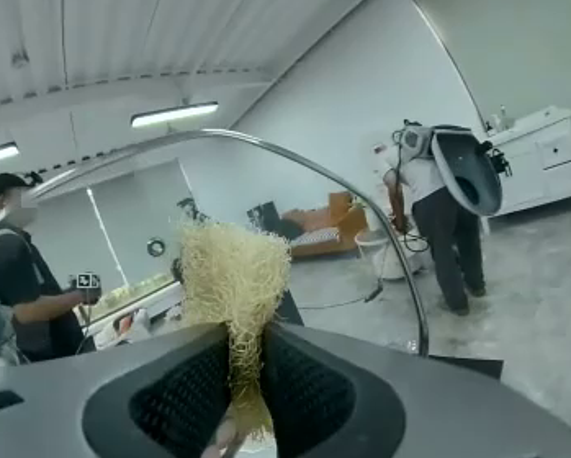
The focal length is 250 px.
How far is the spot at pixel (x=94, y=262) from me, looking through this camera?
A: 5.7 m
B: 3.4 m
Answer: B
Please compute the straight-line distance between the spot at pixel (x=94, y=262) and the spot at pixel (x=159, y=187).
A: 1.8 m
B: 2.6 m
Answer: A
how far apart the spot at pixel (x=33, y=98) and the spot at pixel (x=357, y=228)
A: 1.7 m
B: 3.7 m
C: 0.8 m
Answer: B
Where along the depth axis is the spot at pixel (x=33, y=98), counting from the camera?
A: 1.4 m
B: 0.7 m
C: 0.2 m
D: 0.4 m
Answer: A
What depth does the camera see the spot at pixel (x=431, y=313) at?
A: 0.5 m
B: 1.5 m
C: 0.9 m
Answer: B
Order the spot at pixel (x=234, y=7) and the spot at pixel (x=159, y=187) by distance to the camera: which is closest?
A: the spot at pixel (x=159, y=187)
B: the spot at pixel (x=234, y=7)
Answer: B
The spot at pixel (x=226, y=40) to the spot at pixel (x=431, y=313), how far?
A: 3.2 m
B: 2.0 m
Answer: A
